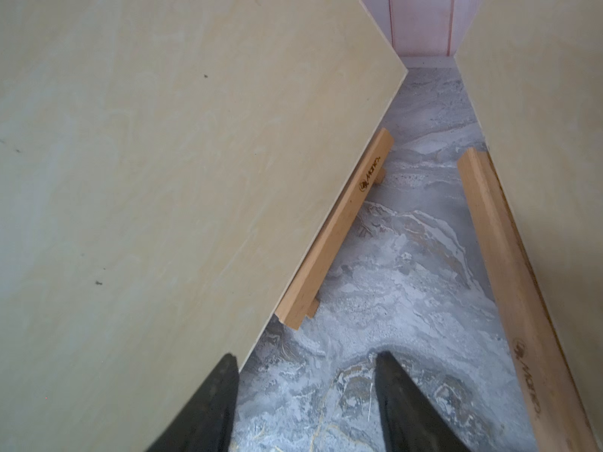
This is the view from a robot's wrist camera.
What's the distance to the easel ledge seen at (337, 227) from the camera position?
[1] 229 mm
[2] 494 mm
1
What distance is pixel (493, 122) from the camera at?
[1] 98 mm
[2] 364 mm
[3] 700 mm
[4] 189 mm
4
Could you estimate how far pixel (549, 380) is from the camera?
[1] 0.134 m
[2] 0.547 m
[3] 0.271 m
1
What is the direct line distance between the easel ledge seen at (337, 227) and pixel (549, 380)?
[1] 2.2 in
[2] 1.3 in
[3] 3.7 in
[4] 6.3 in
4
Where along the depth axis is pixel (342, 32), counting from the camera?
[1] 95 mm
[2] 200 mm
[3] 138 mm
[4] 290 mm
2
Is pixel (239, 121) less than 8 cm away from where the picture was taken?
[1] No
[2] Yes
1
